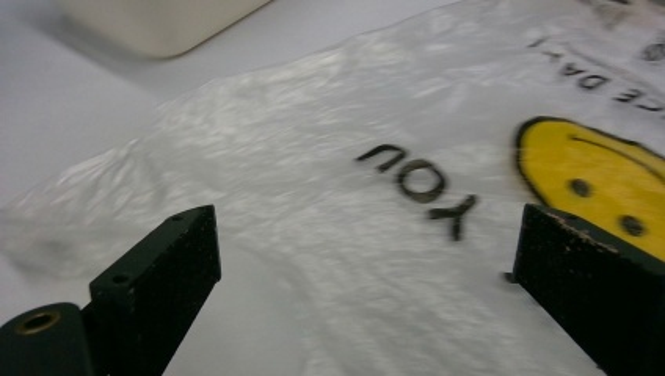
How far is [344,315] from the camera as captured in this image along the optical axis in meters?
0.151

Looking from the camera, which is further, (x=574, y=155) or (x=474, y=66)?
(x=474, y=66)

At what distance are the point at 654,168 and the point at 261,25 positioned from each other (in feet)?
0.954

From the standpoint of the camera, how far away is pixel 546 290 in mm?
84

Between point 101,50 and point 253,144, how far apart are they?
7.05 inches

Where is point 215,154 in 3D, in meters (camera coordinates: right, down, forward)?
(-0.071, -0.021, 0.210)

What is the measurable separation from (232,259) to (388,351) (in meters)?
0.084

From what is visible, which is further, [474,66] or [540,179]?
[474,66]

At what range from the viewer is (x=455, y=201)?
183mm

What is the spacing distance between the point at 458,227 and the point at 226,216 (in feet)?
0.400

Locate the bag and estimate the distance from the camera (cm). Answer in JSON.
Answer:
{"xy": [312, 204], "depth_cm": 18.5}

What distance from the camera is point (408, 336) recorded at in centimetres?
14.6

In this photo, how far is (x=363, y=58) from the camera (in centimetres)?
25.8

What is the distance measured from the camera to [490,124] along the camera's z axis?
0.214 meters

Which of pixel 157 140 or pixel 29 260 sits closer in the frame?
pixel 29 260

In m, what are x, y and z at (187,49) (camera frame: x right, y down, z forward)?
(-0.116, -0.112, 0.272)

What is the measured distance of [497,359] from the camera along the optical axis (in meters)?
0.139

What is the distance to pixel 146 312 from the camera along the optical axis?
63 millimetres
